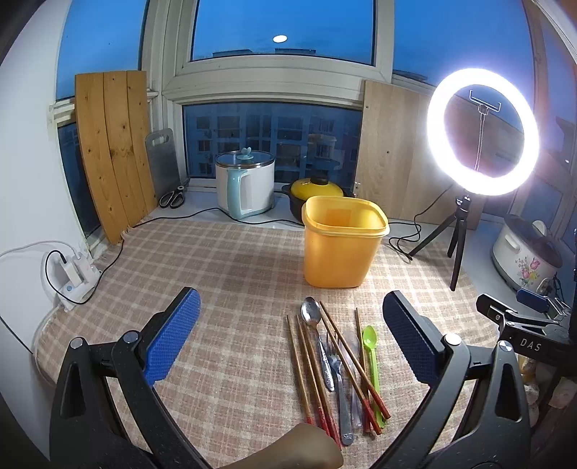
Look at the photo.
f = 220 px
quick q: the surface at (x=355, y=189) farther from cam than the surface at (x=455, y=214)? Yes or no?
Yes

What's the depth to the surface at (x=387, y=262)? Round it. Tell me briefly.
The surface at (x=387, y=262) is at a depth of 48 centimetres.

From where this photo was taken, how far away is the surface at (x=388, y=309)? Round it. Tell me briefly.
Relative to the camera, the surface at (x=388, y=309) sits at a depth of 10 centimetres.

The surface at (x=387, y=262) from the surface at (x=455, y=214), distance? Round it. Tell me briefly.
Going straight from the surface at (x=387, y=262) to the surface at (x=455, y=214) covers 20 centimetres.

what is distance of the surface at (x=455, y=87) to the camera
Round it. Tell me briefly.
Seen from the camera, the surface at (x=455, y=87) lies at a depth of 27 centimetres.

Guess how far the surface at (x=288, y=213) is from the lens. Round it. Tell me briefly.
Along the camera's viewing axis, the surface at (x=288, y=213) is 65 centimetres out.

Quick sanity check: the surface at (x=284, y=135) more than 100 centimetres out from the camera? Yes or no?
No

